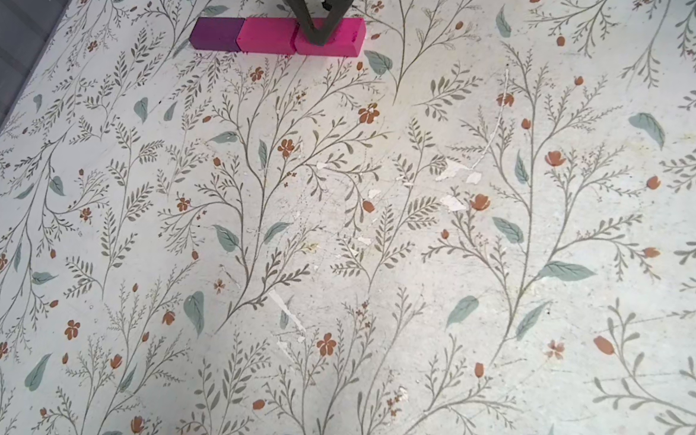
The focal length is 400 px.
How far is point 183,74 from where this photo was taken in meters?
0.409

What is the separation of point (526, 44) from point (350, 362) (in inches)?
10.32

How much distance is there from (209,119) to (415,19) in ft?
0.675

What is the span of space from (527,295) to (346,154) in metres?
0.162

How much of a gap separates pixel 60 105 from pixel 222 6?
21.8 cm

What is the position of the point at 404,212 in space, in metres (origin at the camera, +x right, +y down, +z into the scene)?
(0.040, -0.003, 0.300)

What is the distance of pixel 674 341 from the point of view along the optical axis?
0.778 feet

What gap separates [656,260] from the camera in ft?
0.832

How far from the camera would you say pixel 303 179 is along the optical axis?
1.085ft

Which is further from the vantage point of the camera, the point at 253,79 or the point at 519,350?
the point at 253,79

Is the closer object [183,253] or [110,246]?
[183,253]

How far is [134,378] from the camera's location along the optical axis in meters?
0.300

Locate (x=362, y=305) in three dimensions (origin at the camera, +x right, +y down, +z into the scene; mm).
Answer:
(9, 58, 282)

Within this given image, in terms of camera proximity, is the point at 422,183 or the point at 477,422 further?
the point at 422,183

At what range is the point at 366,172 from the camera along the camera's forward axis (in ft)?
1.046

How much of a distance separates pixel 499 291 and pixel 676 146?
141 mm

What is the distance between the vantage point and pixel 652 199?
26.7 centimetres

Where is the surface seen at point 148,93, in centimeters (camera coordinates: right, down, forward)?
(-21.4, -12.3, 41.3)

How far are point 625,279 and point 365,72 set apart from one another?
236mm

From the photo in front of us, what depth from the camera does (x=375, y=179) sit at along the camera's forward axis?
12.39 inches

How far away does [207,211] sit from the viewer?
34.1 cm

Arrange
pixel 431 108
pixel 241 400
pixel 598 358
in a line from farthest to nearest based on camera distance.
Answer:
pixel 431 108
pixel 241 400
pixel 598 358

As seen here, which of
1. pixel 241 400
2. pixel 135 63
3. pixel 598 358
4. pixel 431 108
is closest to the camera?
pixel 598 358
